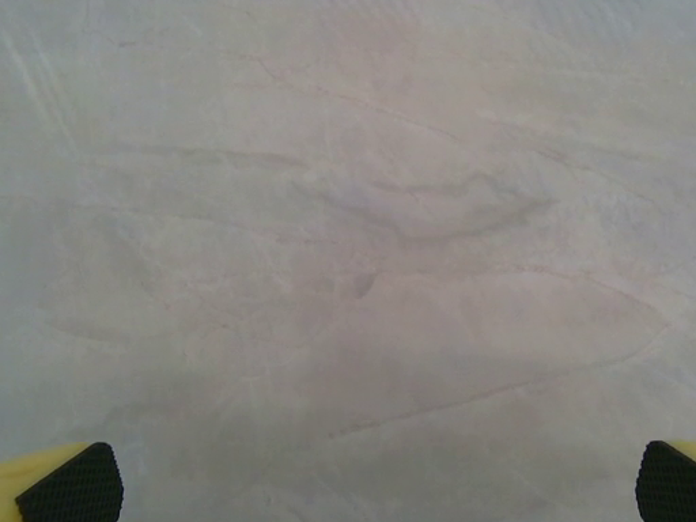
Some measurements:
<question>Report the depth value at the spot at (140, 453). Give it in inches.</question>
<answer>5.6 in.</answer>
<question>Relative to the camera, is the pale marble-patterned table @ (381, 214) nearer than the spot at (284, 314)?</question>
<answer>No.</answer>
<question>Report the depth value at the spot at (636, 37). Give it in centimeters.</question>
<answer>28.2 cm.</answer>
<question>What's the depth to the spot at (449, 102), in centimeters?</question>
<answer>24.1 cm.</answer>
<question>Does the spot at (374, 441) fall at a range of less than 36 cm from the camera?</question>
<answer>Yes.</answer>
